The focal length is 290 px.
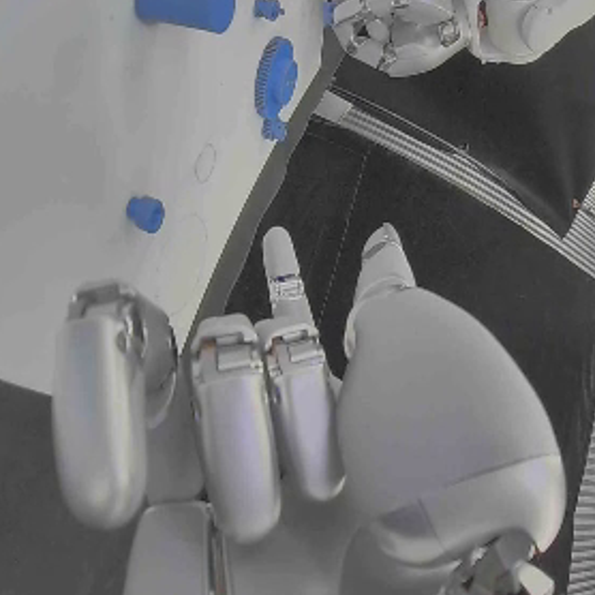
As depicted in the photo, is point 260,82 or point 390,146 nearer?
point 260,82

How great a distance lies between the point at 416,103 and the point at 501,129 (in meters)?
0.339

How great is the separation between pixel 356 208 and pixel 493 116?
60.7 centimetres

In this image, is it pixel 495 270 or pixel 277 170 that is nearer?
pixel 277 170

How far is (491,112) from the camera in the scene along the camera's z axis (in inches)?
31.55

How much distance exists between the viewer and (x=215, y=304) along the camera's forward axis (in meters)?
0.306

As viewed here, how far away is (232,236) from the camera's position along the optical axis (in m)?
0.297

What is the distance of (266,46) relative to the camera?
217 mm

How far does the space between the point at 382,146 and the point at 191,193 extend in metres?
0.864

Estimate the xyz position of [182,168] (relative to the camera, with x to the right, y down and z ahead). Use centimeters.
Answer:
(-7.8, -6.6, 17.9)

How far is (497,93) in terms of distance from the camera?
0.761 m

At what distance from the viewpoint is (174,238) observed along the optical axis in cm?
19.8

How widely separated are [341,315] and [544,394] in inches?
28.60

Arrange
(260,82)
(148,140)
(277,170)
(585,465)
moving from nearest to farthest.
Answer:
(148,140) < (260,82) < (277,170) < (585,465)

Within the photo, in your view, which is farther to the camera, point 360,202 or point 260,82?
point 360,202

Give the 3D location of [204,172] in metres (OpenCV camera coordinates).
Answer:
(-0.072, -0.073, 0.206)

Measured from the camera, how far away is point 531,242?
2.675 ft

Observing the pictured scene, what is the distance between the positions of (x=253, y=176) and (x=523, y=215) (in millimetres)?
1110

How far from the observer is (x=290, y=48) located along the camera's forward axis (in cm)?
23.4

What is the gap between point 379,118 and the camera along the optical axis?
974 millimetres

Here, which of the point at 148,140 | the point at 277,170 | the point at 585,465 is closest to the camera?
the point at 148,140

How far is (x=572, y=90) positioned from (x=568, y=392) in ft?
2.984

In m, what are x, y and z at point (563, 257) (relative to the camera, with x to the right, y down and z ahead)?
(1.026, -0.120, 0.797)
